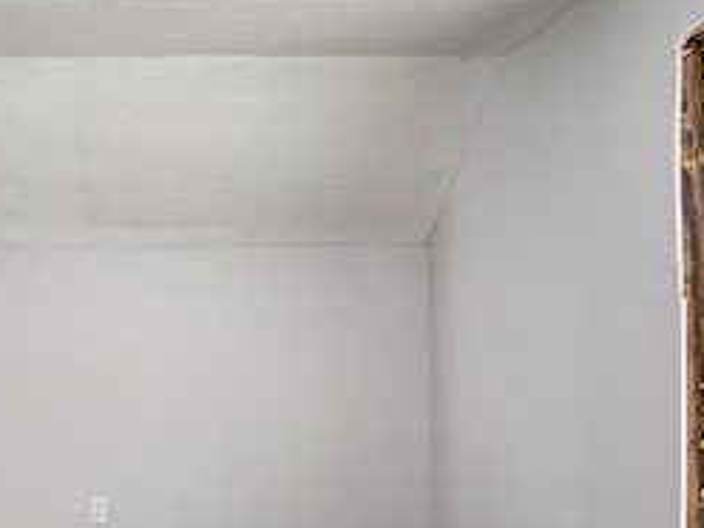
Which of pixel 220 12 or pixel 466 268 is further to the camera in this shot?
pixel 466 268

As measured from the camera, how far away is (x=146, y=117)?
12.2 ft

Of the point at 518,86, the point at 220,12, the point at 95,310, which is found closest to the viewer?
the point at 220,12

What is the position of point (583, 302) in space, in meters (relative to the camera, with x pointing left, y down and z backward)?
(-0.66, 0.13, -3.00)

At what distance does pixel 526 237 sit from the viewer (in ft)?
11.3

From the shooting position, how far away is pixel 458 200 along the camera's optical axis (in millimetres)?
4216

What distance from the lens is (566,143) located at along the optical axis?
318cm

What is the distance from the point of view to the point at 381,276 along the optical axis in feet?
15.0

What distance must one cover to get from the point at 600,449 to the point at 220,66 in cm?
192

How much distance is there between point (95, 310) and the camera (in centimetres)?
427

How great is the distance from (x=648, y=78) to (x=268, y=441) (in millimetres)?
2417

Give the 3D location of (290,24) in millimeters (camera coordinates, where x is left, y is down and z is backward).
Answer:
(221, -797, -3204)

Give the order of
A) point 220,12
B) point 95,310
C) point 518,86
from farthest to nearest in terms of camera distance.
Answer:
1. point 95,310
2. point 518,86
3. point 220,12

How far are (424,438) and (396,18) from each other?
2095 mm

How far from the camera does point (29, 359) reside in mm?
4179

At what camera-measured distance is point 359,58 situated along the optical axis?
3680 mm

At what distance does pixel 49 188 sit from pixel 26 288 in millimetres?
558

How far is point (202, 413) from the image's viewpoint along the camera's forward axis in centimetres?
433

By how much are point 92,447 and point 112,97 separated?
166cm

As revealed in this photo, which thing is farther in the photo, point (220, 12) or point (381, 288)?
point (381, 288)

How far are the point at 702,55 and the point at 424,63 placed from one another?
1.36 m

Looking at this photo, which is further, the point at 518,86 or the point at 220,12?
the point at 518,86

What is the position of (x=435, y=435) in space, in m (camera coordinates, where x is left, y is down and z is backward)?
(-0.37, 0.81, -4.47)
